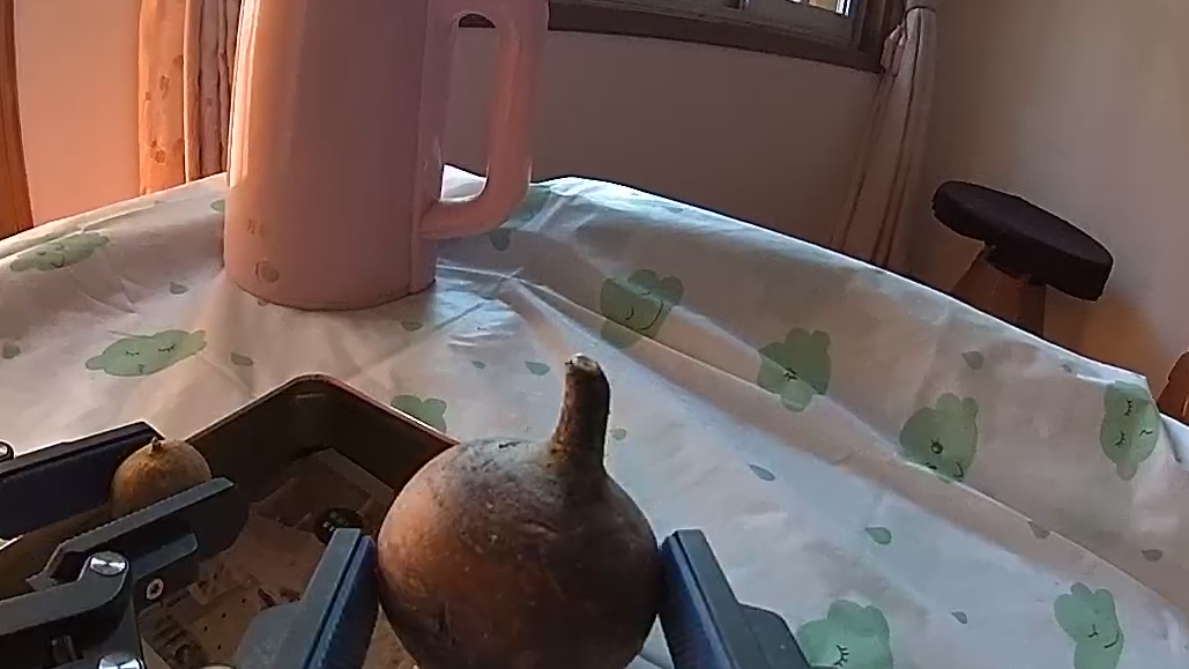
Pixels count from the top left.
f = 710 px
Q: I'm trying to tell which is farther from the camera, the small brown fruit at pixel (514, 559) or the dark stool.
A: The dark stool.
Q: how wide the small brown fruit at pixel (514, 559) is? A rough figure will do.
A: 42 mm.
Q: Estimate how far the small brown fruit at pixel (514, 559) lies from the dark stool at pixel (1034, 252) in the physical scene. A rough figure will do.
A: 2008 mm.
